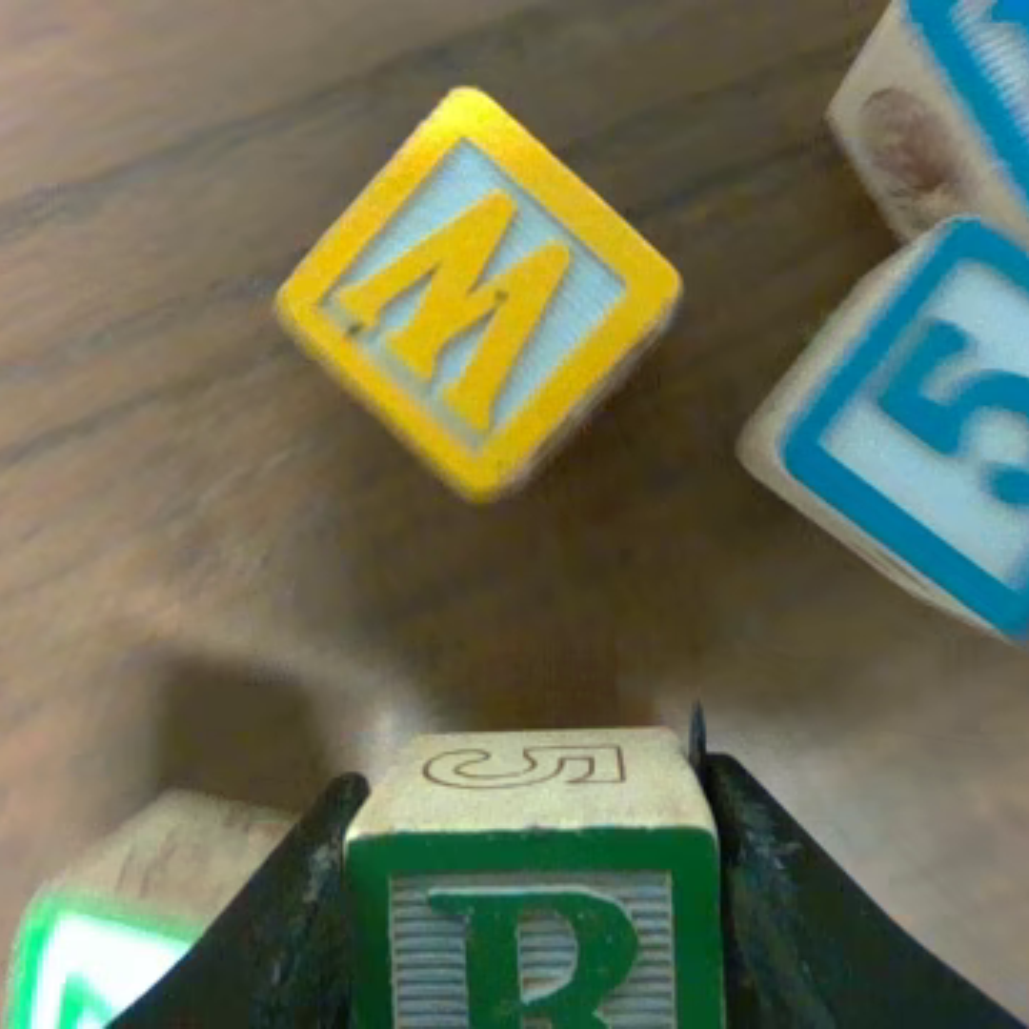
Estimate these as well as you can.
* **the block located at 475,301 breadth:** 0.031 m
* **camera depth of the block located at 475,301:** 0.092 m
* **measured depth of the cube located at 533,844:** 0.078 m
